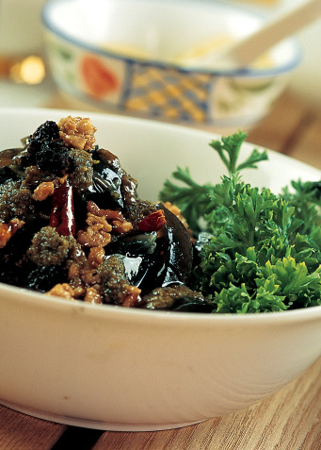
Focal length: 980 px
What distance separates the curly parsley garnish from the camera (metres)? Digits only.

0.490

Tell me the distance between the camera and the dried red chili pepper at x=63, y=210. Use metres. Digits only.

0.454

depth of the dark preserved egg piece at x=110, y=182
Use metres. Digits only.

0.476

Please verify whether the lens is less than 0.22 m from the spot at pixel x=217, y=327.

No

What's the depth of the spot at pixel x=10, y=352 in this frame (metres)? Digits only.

0.405

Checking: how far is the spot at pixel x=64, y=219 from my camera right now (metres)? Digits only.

0.454

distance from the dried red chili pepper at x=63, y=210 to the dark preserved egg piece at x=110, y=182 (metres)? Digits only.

0.033

